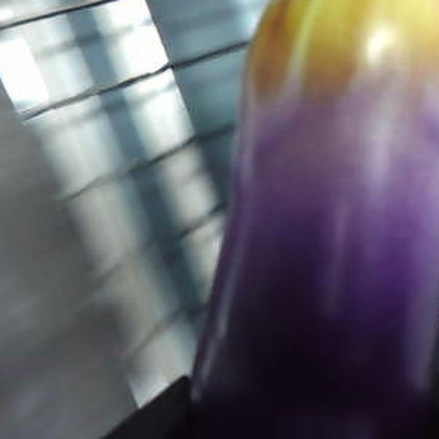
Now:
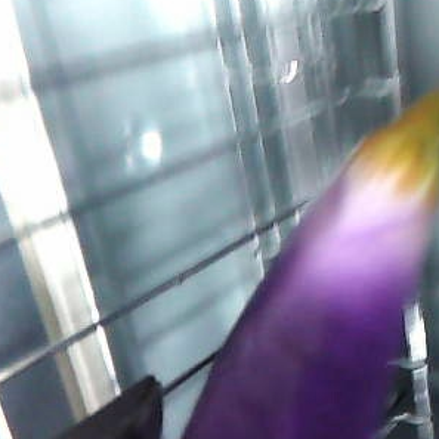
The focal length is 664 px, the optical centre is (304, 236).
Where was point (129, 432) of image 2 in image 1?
on the gripper
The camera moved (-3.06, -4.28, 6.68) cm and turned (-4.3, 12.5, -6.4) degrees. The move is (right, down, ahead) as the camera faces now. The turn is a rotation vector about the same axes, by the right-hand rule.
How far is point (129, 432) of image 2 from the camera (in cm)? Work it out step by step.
Same point in image 1: it moves with the camera, so can't triangulate
Depth ≈ 10.2 cm
